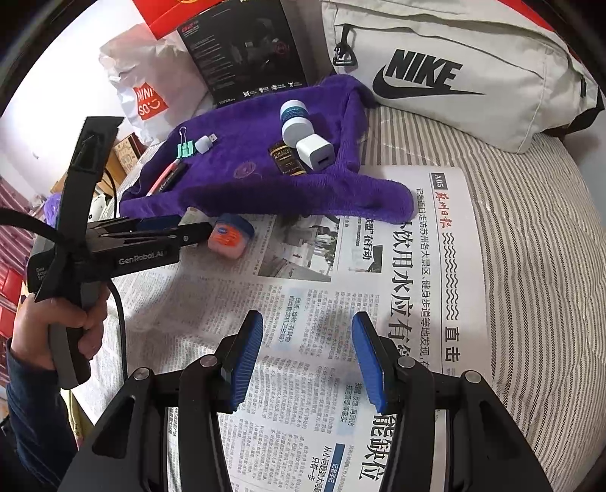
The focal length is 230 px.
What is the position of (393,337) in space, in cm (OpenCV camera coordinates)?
(5.5, 5.1, 13.6)

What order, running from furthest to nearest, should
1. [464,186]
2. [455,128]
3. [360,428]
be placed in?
[455,128]
[464,186]
[360,428]

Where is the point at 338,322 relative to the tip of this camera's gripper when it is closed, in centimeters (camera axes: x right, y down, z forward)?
(1.9, 0.7, 2.2)

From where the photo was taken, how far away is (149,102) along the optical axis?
306 millimetres

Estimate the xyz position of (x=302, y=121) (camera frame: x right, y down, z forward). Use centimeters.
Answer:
(-0.6, -14.6, 22.1)

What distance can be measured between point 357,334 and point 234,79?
487mm

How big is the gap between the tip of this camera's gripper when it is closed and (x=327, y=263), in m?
0.059

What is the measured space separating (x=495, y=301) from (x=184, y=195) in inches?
11.66

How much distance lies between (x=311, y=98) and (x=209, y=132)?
189 mm

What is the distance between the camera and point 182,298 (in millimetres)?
194

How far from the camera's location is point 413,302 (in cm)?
14.4

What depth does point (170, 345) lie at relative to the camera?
0.166 meters

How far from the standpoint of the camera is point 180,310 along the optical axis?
18.7 centimetres

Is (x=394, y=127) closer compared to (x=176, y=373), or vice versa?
(x=176, y=373)

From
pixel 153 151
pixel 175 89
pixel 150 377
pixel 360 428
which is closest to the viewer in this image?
pixel 150 377

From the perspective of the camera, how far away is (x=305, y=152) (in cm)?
20.6

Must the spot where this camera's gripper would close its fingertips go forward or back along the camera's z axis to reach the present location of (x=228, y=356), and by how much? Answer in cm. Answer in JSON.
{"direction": "back", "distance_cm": 4.9}

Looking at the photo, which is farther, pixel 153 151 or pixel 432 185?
pixel 153 151

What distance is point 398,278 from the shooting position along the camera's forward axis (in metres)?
0.155

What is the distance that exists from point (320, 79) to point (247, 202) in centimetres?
36.5

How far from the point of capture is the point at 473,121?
7.33 inches

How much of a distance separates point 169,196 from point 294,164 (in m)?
0.143

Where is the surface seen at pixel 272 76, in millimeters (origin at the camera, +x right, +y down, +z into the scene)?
(-67, -339, 336)

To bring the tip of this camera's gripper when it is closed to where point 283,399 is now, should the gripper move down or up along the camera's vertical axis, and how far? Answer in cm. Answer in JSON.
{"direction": "down", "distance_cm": 5.5}

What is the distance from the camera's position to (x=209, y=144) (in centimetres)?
30.2

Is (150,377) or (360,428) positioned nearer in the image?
(150,377)

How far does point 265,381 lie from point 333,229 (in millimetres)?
128
